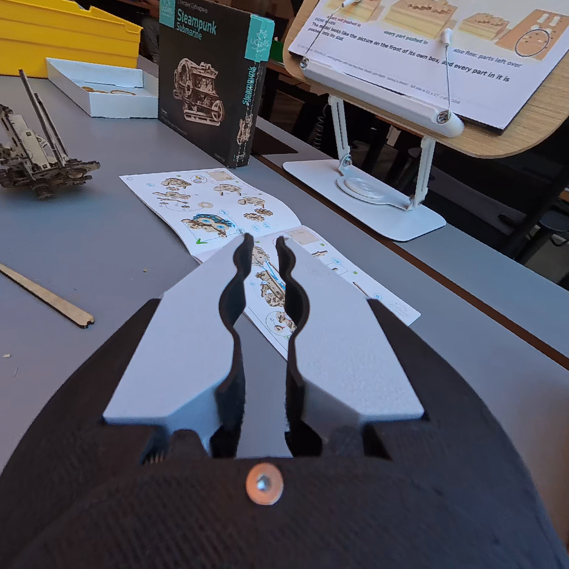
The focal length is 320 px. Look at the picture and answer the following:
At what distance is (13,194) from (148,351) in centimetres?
28.7

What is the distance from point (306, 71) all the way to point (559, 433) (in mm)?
423

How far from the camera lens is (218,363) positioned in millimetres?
76

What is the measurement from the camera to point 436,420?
6.7 cm

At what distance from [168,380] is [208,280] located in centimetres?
3.8

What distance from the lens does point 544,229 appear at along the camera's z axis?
110.6 centimetres

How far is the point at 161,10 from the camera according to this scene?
399mm

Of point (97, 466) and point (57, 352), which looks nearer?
point (97, 466)

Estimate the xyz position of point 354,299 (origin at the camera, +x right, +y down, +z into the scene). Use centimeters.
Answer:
(2.1, 0.4, 9.6)

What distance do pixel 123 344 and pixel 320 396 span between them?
0.163ft

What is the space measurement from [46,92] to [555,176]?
132.7 cm

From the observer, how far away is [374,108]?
0.346 metres

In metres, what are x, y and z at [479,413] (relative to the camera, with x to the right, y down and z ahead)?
(0.039, 0.026, 0.068)

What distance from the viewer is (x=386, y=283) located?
31.6 cm

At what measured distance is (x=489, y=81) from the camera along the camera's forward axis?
28.2cm

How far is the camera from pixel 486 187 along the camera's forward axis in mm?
1155

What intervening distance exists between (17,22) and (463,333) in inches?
28.46

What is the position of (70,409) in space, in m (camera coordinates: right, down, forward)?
(-0.044, 0.025, 0.065)

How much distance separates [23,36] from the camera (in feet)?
1.463

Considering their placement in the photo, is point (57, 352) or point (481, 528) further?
point (57, 352)
